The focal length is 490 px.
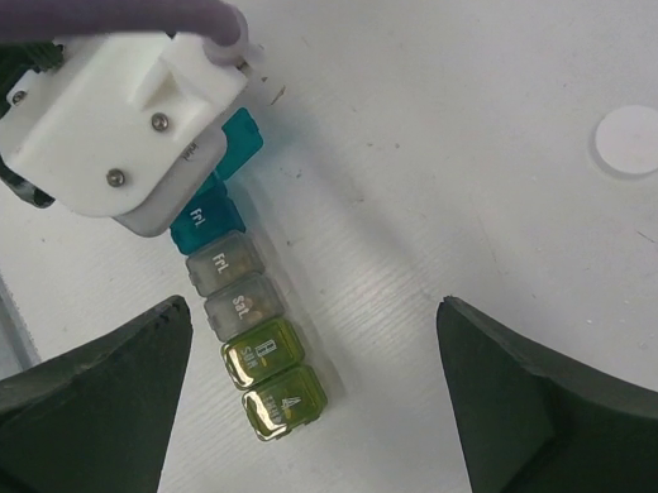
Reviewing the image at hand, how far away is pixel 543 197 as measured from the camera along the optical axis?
27.6cm

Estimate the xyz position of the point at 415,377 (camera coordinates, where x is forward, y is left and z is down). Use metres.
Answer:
(0.274, -0.048, 0.073)

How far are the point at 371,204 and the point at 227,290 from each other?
0.099 meters

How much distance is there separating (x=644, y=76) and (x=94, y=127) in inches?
11.30

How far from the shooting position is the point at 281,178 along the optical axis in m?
0.311

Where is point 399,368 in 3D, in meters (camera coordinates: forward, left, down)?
(0.277, -0.039, 0.069)

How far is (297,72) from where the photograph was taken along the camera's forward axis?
321 mm

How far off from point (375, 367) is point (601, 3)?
0.249 m

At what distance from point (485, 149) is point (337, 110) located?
93 mm

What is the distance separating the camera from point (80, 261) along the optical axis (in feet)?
1.084

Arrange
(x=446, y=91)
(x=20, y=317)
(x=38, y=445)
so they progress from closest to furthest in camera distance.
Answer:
(x=38, y=445), (x=446, y=91), (x=20, y=317)

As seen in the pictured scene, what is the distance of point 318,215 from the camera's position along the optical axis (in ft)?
0.990

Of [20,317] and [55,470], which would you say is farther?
[20,317]

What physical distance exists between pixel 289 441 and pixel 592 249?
200 millimetres

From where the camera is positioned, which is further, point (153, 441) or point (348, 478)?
point (348, 478)

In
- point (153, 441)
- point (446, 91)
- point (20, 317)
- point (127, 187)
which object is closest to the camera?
point (153, 441)

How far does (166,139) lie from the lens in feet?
0.449

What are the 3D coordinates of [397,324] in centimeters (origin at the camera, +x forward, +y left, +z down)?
(28.1, -3.9, 4.4)

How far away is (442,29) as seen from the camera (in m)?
0.306

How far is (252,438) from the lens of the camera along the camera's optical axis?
0.941ft

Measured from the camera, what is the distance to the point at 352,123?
0.307 m

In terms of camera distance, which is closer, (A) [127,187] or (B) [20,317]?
(A) [127,187]

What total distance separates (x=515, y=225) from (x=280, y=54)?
185mm
